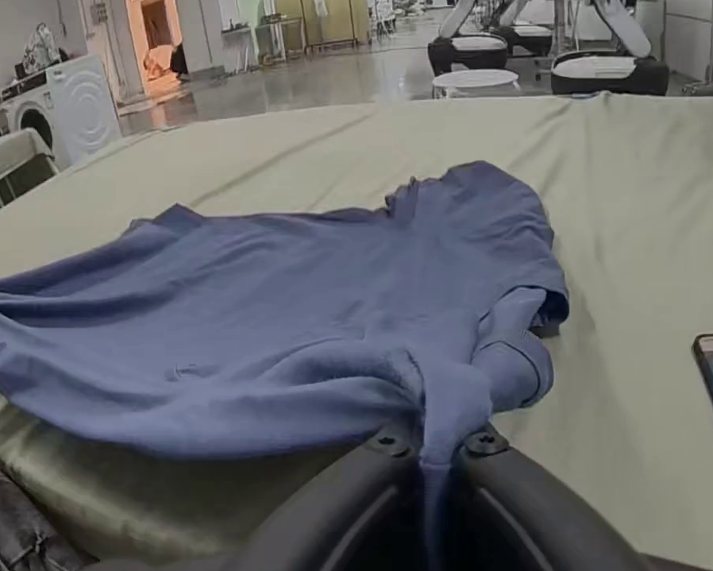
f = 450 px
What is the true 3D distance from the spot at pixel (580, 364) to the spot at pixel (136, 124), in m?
around 5.76 m

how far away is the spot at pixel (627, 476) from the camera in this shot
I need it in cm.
around 23 cm

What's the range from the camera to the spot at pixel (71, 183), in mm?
around 1083 mm

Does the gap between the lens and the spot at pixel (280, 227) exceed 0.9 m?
no

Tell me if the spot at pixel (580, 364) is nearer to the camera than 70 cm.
yes

